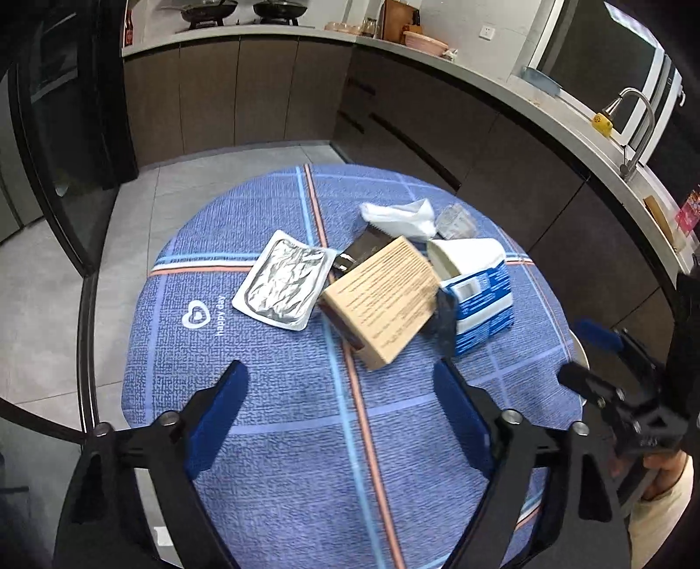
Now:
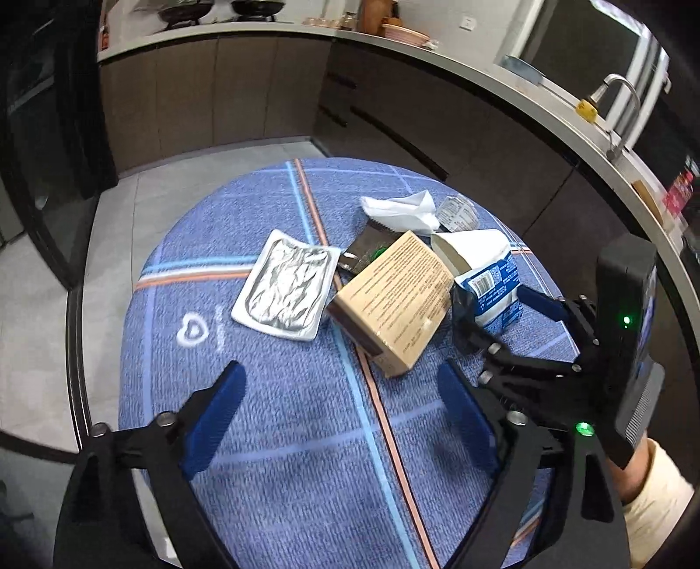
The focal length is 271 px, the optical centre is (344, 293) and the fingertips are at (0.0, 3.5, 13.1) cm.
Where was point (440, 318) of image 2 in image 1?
[424, 319]
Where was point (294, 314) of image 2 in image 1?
[288, 306]
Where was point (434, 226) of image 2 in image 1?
[431, 233]
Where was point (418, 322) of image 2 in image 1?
[399, 321]
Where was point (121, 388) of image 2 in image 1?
[127, 364]
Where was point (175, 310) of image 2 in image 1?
[182, 297]
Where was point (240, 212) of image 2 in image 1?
[248, 213]
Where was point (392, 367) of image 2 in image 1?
[372, 361]
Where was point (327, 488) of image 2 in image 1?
[301, 467]
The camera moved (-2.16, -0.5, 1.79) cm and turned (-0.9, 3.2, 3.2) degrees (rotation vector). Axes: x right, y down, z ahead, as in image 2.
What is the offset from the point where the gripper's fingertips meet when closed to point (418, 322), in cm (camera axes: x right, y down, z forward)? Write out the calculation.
Same point in image 1: (399, 321)
Lens distortion: small
With the camera's turn undone = (399, 321) rotated by (0.9, -3.2, -3.2) degrees = (385, 314)
Parallax in x = 385 - 418 = -33 px
Pixels from centre = 385 - 344 = 41 px
Depth = (focal length · move right - pixels from centre · move ahead) / parallax = (271 · (-2.16) - 41 · 1.79) / (-33) = (-585.36 - 73.39) / (-33) = -658.75 / (-33) = 20.0 cm
Right of the camera ≈ 5.6 cm
Down from the camera ≈ 2.2 cm
From the fingertips = (right, down, depth) - fingertips = (5.6, 2.2, 20.0) - (0.0, 3.5, 13.1) = (5.6, -1.3, 6.9) cm
Between the fingers? no
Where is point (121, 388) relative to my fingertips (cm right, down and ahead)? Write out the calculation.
Same point in image 1: (127, 364)
Lens distortion: too large to triangulate
Estimated depth ≈ 13.8 cm
Right of the camera ≈ -16.4 cm
Down from the camera ≈ 7.0 cm
From the fingertips = (right, down, depth) - fingertips = (-16.4, 7.0, 13.8) - (0.0, 3.5, 13.1) = (-16.4, 3.5, 0.7) cm
Between the fingers? no
